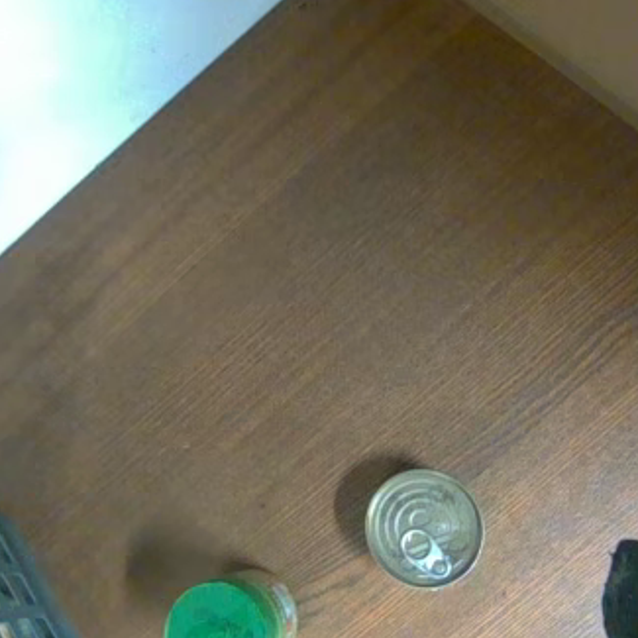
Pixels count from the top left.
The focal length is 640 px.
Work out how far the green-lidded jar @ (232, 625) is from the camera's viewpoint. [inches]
14.9 in
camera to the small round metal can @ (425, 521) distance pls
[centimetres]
41.6 cm
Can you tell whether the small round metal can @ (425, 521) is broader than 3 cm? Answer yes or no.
yes
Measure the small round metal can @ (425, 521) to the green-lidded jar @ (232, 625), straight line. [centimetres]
13.9 cm
